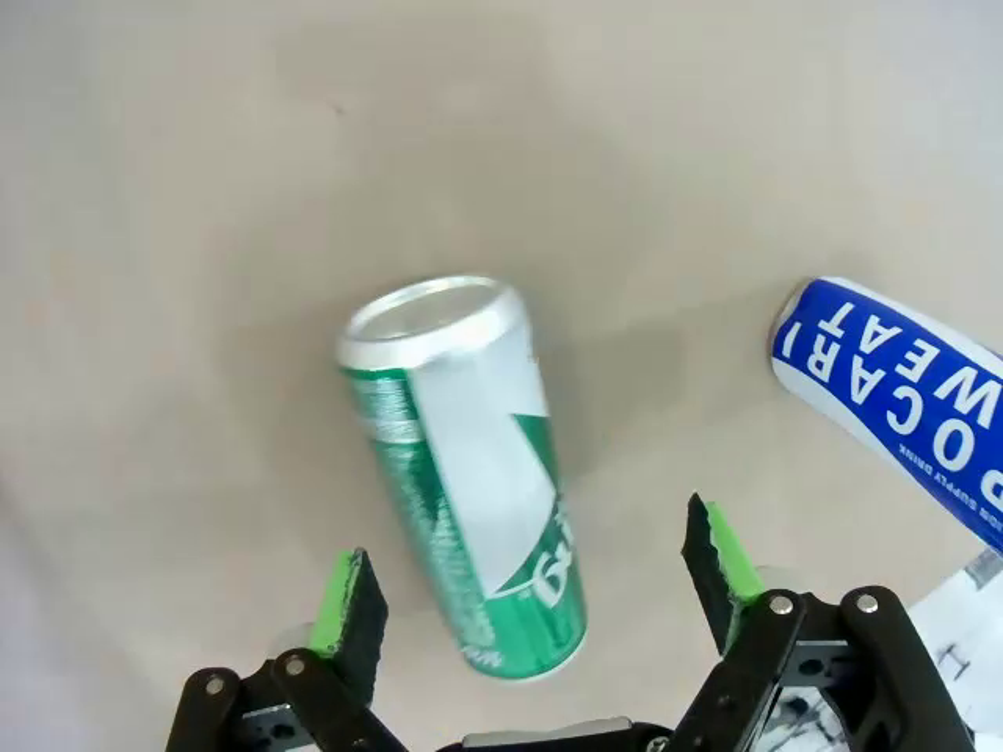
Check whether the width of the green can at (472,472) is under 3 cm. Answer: No.
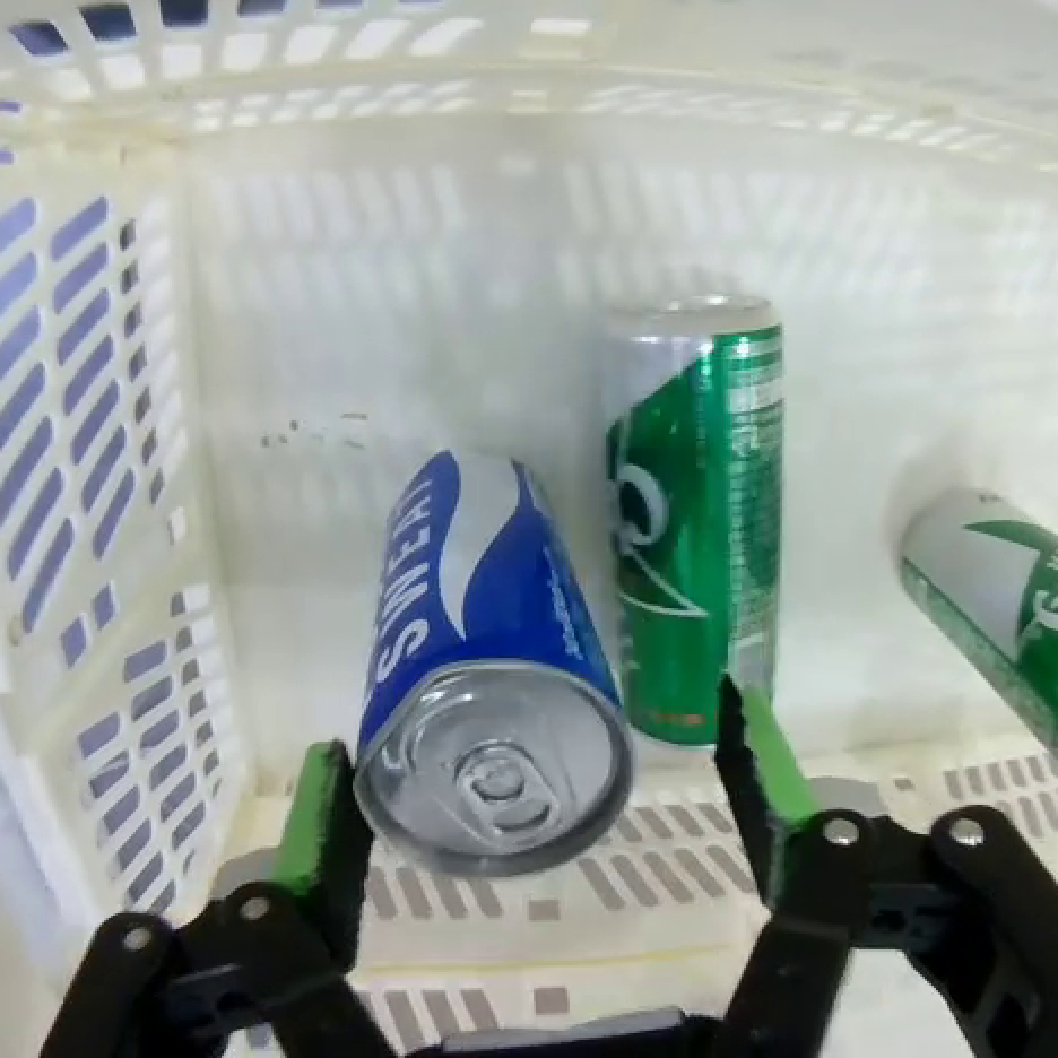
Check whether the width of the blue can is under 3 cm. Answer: No.
